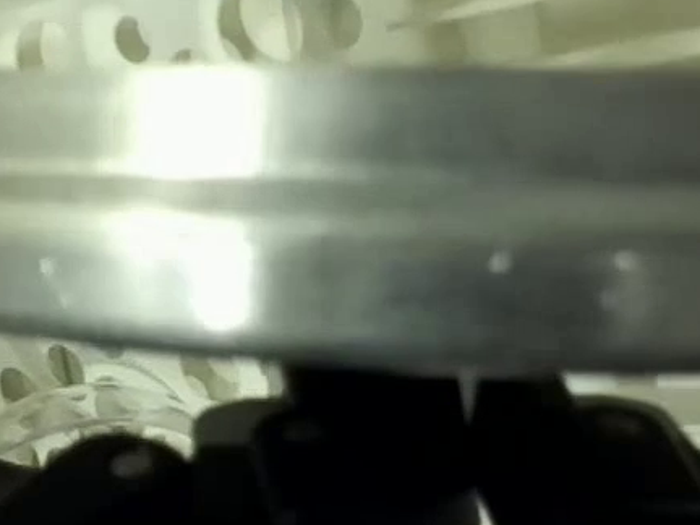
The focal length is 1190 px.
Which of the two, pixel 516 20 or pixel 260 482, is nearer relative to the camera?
pixel 260 482

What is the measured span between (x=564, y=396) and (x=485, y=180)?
2.11 inches

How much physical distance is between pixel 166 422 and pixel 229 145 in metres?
0.27

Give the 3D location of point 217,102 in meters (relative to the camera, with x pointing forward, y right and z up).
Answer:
(0.098, -0.011, 0.013)

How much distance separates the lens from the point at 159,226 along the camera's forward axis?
3.88 inches

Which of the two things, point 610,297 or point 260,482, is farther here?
point 260,482

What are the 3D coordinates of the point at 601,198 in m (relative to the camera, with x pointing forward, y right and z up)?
(0.094, 0.019, 0.005)

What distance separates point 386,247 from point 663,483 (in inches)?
1.81

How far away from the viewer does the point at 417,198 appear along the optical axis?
0.10 m

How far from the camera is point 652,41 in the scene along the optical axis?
25.3 cm

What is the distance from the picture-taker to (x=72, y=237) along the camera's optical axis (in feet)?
0.33

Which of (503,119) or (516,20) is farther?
(516,20)

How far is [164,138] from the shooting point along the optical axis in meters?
0.10

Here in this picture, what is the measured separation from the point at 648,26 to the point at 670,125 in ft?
0.54

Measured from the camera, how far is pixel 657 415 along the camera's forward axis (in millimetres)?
139

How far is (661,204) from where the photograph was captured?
95mm

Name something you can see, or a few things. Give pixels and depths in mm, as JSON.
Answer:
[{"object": "lid", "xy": [438, 222], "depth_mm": 94}]

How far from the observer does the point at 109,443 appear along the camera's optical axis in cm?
12.3
